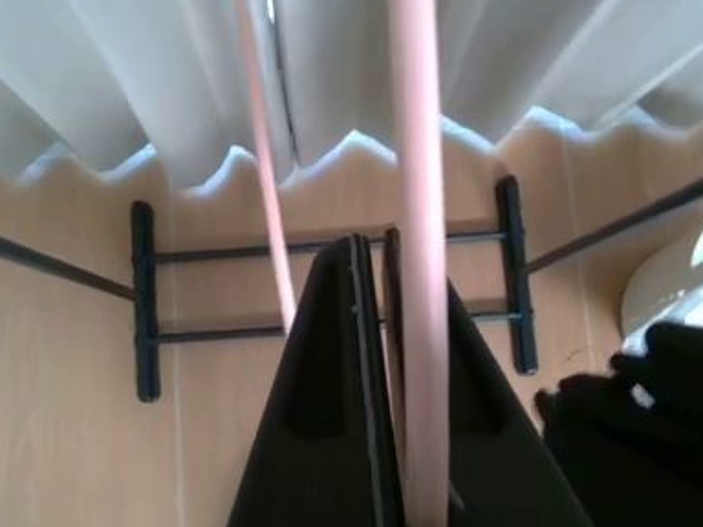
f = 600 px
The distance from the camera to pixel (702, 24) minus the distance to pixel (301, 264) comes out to -33.0 cm.
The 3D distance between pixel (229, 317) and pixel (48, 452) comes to 45.0 cm.
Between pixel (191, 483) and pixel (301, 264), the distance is 49.1 cm.
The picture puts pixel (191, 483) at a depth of 116.5 cm.
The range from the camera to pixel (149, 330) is 119.0 cm.
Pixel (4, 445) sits 115.8 cm from the camera.
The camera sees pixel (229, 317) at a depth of 123.4 cm.
